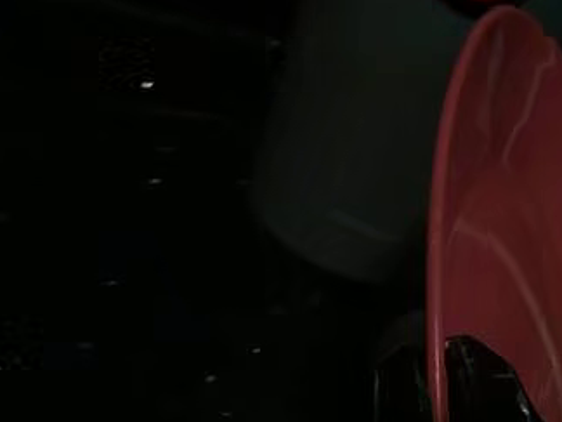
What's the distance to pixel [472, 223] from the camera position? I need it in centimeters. 16.7 centimeters.
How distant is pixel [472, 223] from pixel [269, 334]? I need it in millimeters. 145 millimeters.
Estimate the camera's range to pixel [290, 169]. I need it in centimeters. 33.2 centimeters.
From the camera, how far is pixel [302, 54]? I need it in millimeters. 316 millimeters.
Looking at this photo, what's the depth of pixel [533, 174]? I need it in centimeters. 20.2 centimeters.
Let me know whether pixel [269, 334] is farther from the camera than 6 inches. Yes.
